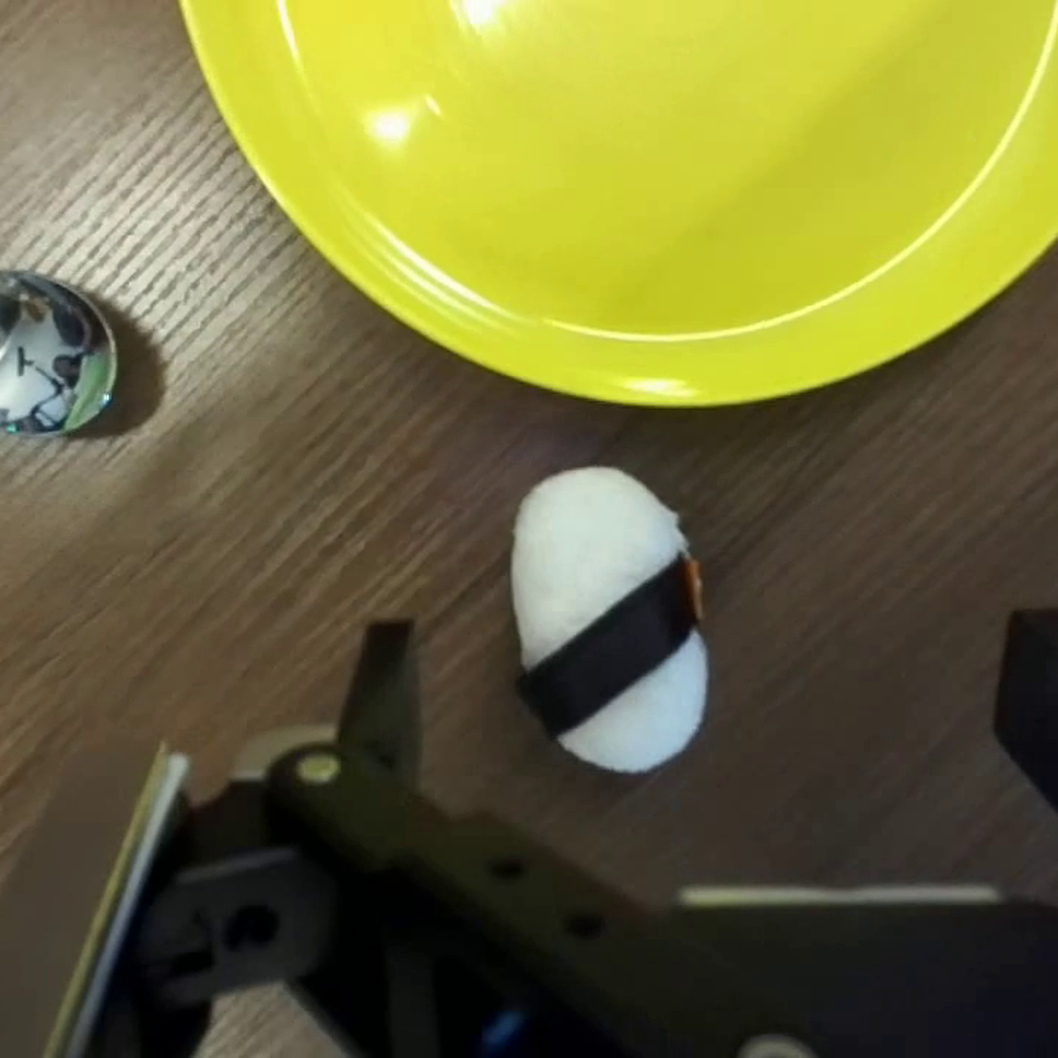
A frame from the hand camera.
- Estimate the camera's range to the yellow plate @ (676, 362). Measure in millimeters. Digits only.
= 201
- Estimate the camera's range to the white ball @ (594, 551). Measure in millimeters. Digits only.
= 187
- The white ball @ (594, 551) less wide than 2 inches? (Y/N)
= Y.
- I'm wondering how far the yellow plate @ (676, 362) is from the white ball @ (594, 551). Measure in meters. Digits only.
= 0.041
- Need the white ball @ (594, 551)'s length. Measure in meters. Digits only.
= 0.057
